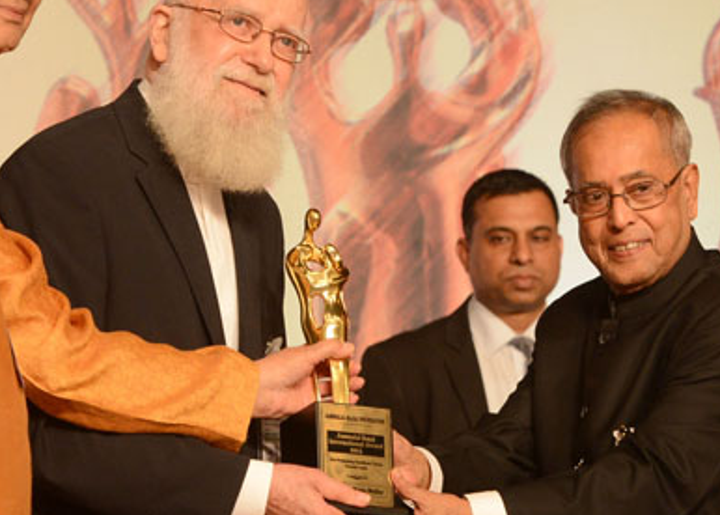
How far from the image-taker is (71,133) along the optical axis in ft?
10.8

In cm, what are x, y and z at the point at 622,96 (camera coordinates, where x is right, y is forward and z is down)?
(61, 367, -38)

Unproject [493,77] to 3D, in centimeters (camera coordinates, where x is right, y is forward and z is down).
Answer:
(55, 652, -75)

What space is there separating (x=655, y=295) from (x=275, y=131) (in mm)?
942

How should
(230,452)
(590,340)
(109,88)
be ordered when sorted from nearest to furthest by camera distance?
(230,452)
(590,340)
(109,88)

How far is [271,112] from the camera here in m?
3.55

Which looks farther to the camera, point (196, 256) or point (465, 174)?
point (465, 174)

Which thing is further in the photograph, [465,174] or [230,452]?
[465,174]

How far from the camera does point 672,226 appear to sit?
3.60m

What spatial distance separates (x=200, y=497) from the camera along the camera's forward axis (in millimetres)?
3067

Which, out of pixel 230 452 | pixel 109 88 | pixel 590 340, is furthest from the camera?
pixel 109 88

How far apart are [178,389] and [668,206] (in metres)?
1.25

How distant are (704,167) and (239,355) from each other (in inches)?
152

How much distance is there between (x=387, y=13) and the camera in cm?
641

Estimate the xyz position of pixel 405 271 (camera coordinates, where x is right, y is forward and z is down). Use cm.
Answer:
(18, 638, 6)

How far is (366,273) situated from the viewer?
6345mm

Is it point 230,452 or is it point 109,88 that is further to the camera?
point 109,88

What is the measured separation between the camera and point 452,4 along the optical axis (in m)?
6.47

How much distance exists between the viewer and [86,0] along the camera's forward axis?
617cm

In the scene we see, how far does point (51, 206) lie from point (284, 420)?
2.37 feet

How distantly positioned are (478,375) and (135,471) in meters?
2.57

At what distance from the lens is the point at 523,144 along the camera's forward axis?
6540 mm

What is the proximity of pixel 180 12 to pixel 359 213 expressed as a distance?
111 inches
